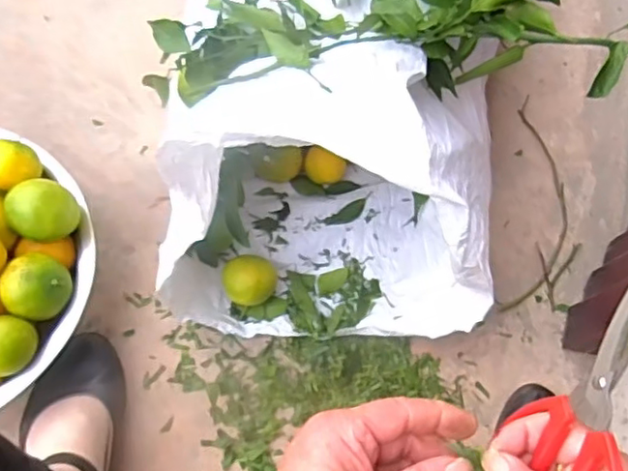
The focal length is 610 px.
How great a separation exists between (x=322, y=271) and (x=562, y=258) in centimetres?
31.6

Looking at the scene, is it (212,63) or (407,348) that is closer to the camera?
(212,63)

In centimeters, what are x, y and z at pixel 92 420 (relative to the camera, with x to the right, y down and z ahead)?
(-21.8, 18.4, 62.9)

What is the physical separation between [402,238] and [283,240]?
0.151m

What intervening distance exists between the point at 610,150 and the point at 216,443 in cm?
65.6

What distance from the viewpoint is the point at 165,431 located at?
0.683 meters

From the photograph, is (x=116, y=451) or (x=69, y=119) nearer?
(x=116, y=451)

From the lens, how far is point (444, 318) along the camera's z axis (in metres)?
0.671

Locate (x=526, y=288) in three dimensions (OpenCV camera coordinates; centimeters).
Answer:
(27.4, 6.8, 75.8)

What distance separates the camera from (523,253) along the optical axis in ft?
2.566

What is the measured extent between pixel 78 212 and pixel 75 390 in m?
0.187

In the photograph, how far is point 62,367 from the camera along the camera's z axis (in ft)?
2.199

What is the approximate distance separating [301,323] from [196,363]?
0.416 ft

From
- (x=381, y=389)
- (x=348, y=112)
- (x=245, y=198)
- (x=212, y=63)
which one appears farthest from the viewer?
(x=245, y=198)

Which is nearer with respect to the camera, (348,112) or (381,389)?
(348,112)

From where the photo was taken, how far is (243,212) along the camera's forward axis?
30.35 inches

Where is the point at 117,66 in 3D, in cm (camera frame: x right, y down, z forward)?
(-26.4, -23.0, 85.3)

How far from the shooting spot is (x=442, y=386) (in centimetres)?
71.8

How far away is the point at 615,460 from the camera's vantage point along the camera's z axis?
10.45 inches

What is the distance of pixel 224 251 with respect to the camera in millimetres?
748

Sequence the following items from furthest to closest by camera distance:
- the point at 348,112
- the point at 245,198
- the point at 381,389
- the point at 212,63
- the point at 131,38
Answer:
the point at 131,38, the point at 245,198, the point at 381,389, the point at 212,63, the point at 348,112

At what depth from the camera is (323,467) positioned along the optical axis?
0.281 m

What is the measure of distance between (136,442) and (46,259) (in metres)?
0.218
